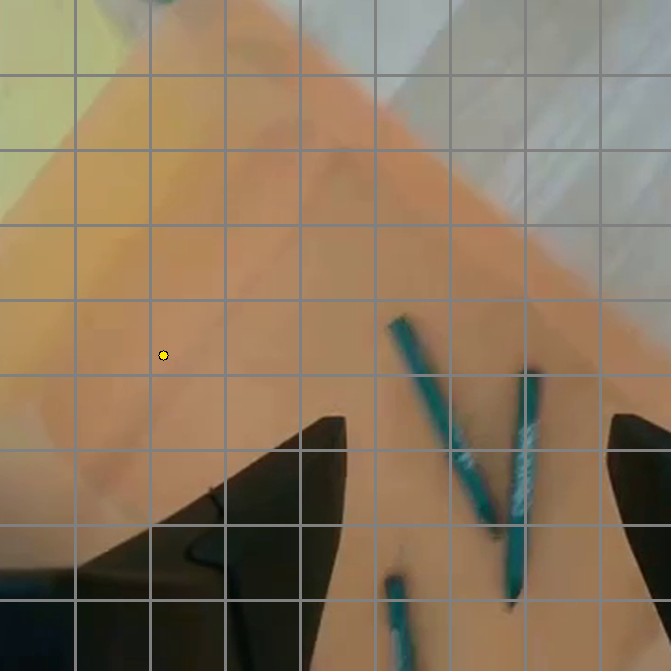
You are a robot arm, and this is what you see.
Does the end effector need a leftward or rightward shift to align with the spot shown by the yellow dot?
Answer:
left
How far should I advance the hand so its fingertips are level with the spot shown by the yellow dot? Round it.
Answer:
~12 cm
